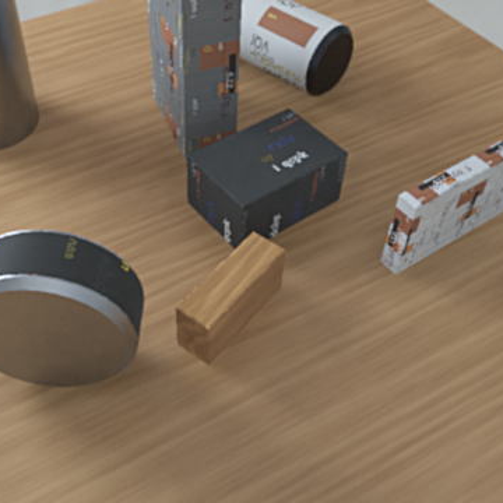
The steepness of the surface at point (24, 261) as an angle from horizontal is 6°.
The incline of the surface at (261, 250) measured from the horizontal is 0°.
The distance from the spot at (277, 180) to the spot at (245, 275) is 6.8 centimeters.
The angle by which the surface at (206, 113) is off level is 90°.
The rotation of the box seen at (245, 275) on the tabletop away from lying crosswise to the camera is 54°.
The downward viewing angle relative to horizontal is 48°.
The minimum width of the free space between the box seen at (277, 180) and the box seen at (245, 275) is 1.3 centimeters.
